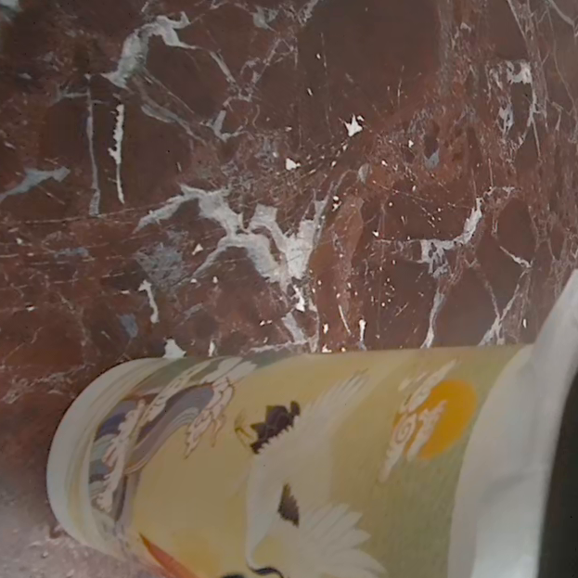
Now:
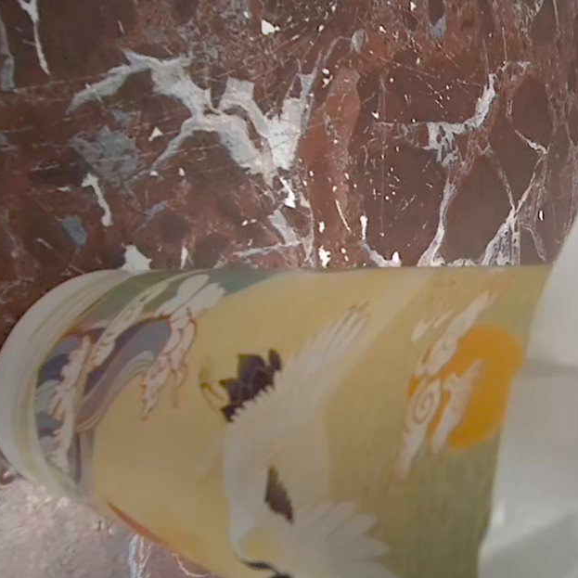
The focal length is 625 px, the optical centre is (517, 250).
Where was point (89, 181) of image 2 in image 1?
[144, 286]
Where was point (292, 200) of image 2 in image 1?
[302, 305]
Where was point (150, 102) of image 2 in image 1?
[196, 224]
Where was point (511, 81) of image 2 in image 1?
[497, 203]
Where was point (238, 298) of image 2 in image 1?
[267, 369]
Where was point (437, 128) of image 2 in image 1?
[429, 244]
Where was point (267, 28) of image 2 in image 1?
[290, 164]
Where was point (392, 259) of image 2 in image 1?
[386, 359]
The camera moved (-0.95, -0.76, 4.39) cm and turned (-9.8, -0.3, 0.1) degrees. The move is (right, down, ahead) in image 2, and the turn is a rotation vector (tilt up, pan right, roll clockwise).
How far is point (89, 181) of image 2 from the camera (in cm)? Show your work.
Match in image 1: (144, 286)
Lens distortion: small
With the camera's turn undone = (144, 286) rotated by (9.8, 0.3, -0.1) degrees = (147, 179)
Shift in x = 147 - 89 = 58 px
Pixels from centre = 147 - 517 = -370 px
Depth = (focal length · move right - pixels from centre · move ahead) / shift = (625 · (-0.95) - (-370) · 4.39) / 58 = (-593.75 - (-1624.3)) / 58 = 1030.55 / 58 = 17.8 cm
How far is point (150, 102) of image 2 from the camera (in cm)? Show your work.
Match in image 1: (196, 224)
Lens distortion: small, but non-square pixels can throw off triangulation
Depth ≈ 19.5 cm
